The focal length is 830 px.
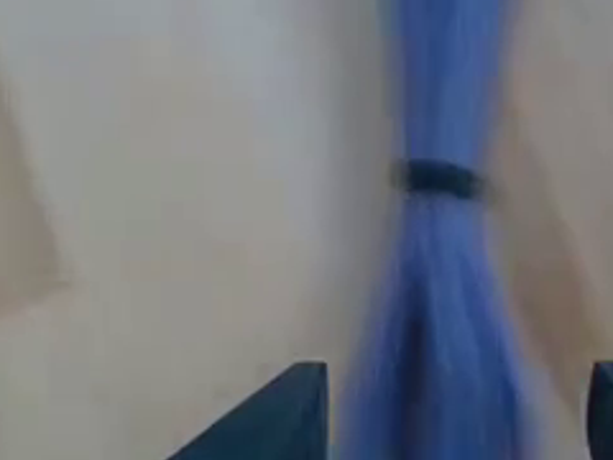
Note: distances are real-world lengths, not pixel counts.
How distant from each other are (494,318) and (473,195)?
0.069 ft

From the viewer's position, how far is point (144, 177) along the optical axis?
0.565ft

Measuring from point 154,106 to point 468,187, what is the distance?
0.225ft

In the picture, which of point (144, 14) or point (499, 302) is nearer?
point (499, 302)

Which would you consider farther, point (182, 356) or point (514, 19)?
point (182, 356)

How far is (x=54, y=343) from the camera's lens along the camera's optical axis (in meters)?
0.18

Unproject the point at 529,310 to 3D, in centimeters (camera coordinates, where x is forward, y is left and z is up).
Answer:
(14.2, -3.9, -1.4)

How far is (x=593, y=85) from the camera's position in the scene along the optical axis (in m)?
0.14

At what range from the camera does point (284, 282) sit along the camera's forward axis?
0.524 ft

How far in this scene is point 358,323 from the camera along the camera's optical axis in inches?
6.05

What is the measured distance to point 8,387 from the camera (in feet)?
0.61

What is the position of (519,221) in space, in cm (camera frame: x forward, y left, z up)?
(14.3, -3.8, 0.2)

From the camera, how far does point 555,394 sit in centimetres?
14.0

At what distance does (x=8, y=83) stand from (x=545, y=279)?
0.12 m

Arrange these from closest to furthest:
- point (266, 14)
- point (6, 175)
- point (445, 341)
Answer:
point (445, 341)
point (266, 14)
point (6, 175)

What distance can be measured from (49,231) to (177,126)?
0.04 metres

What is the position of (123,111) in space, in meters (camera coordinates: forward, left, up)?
(0.174, 0.037, 0.024)

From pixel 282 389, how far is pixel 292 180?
7.0 cm

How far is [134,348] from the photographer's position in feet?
0.57

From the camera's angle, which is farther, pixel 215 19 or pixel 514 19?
pixel 215 19

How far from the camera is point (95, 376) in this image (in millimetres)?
176

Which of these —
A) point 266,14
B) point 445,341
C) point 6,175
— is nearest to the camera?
point 445,341

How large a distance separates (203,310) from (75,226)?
3.4 centimetres
